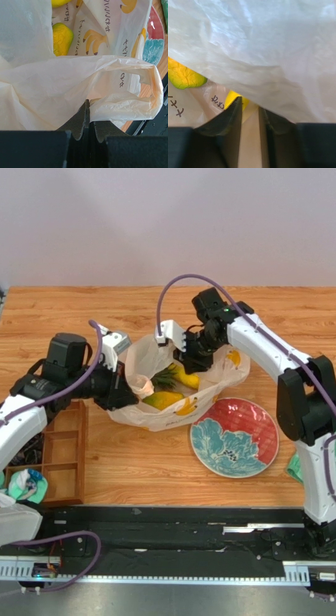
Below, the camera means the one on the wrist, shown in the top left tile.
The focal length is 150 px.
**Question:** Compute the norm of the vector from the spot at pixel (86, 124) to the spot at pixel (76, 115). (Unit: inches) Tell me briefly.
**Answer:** ~0.7 inches

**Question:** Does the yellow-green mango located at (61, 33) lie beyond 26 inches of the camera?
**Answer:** nope

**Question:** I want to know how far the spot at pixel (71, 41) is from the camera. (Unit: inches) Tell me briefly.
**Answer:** The depth is 11.0 inches.

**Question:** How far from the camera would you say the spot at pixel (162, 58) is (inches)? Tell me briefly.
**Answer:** Maybe 16.8 inches.

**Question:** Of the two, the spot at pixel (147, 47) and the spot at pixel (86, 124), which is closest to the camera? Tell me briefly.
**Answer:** The nearer one is the spot at pixel (86, 124).

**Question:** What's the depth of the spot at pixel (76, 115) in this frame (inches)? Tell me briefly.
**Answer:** I'd say 4.2 inches.

